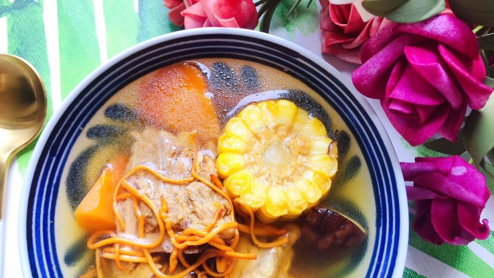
the yellow corn kernel at <294, 200> length: 1.4 centimetres.
the carrot slice at <179, 101> depth from viewpoint: 30.0 centimetres.
grip width for the carrot slice at <179, 101>: 3.0 centimetres.
the cooked meat at <177, 195> width across: 4.9 centimetres.
gripper opening for the yellow corn kernel at <294, 200>: 0.7 centimetres.
